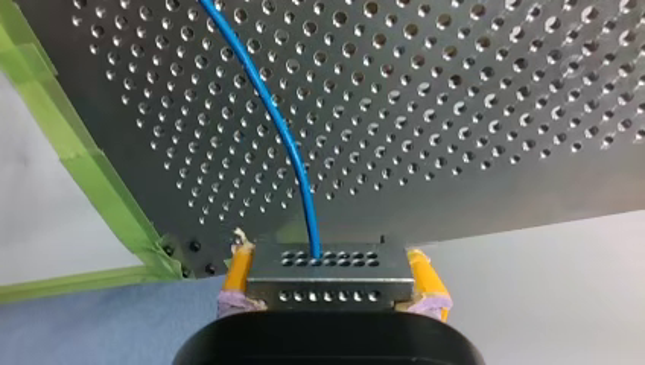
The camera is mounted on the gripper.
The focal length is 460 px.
1. Depth of point (438, 17) from the viewer?
The depth is 27.9 centimeters.
2. Depth of point (168, 213) from the viewer?
The depth is 40.4 centimeters.
3. Depth of point (441, 201) from the viewer?
The depth is 36.0 centimeters.
4. Depth of point (352, 166) from the viewer?
The depth is 35.0 centimeters.
5. Depth of point (513, 140) from the viewer?
The depth is 32.1 centimeters.
6. Depth of point (93, 76) from the viewer?
The depth is 33.1 centimeters.
7. depth from camera for point (332, 300)
Estimated at 11.8 centimeters.
8. Judging from the image, how far is point (441, 201) from point (513, 140)?
About 7.0 centimeters.
